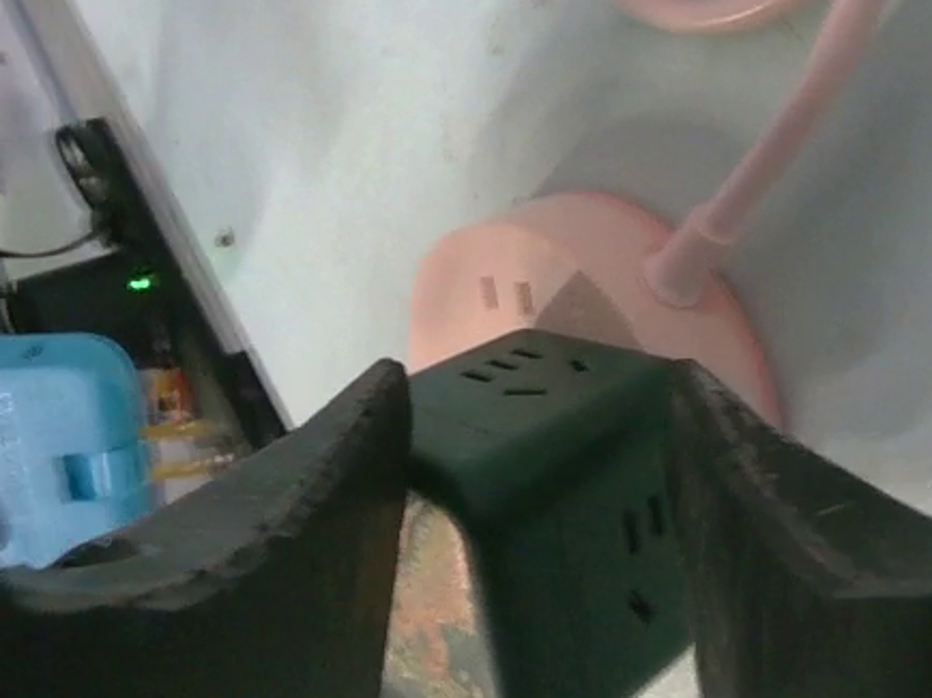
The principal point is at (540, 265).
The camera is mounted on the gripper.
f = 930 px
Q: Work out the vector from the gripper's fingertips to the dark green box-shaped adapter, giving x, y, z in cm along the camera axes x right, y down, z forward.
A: (0.0, 3.9, -0.8)
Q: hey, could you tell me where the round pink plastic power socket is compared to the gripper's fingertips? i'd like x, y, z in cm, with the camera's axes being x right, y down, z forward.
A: (0.0, -1.7, 4.9)
